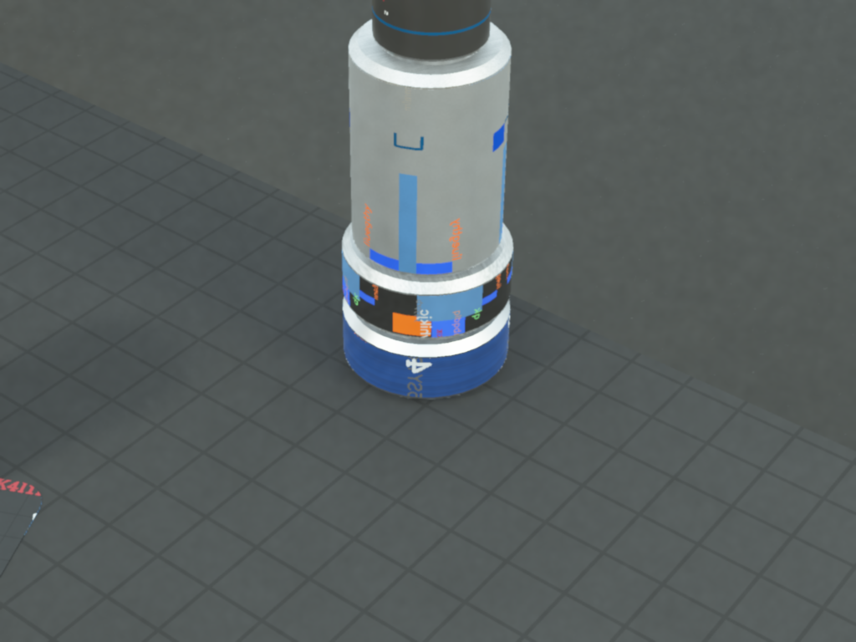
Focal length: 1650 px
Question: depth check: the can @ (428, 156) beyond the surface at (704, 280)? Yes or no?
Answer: no

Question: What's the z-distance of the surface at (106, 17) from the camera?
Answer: 2.89 meters from the camera.

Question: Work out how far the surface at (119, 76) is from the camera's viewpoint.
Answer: Roughly 2.73 meters.

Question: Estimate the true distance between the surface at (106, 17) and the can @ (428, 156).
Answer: It's about 2.27 meters.

